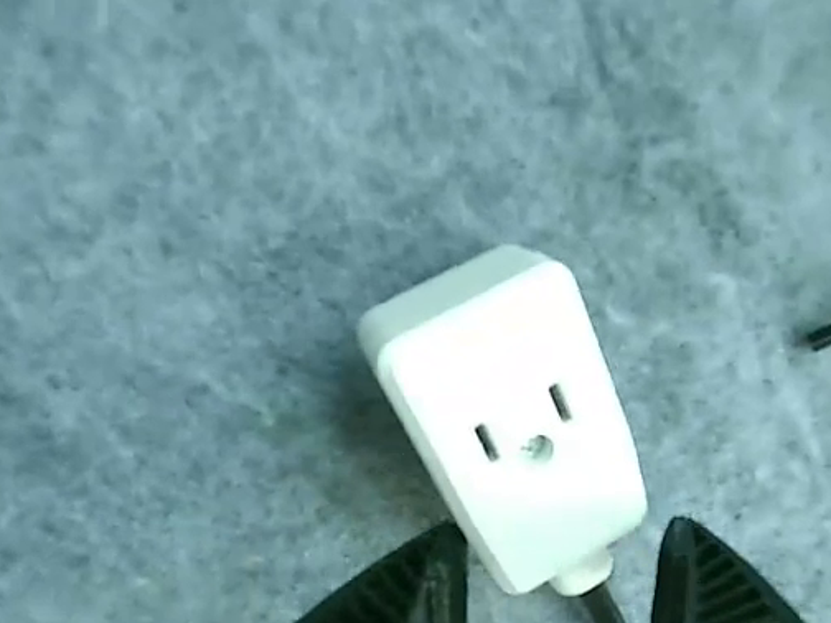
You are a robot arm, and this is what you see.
the white boxy plastic outlet socket at pixel column 505, row 404 width estimate	0.03 m
